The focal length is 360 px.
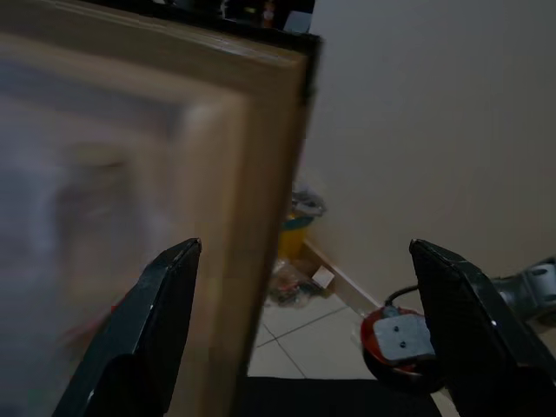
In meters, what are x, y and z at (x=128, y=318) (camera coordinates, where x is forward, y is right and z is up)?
(0.073, -0.031, -0.023)

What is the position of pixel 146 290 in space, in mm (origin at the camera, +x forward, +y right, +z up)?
(81, -30, -19)

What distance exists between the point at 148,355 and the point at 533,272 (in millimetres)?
311

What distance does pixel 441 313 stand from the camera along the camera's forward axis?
0.090 m

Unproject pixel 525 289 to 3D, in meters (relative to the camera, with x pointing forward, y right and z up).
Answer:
(0.279, 0.196, -0.064)

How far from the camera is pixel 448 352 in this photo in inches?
3.36

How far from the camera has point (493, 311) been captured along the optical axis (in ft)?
0.245

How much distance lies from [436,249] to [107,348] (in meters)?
0.083

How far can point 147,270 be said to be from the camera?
3.47 inches

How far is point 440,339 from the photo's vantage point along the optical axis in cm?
9.0

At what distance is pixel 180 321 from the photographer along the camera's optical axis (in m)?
0.087

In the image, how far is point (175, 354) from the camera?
83mm

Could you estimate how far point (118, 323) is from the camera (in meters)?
0.073

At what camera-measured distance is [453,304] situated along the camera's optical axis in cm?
8.5
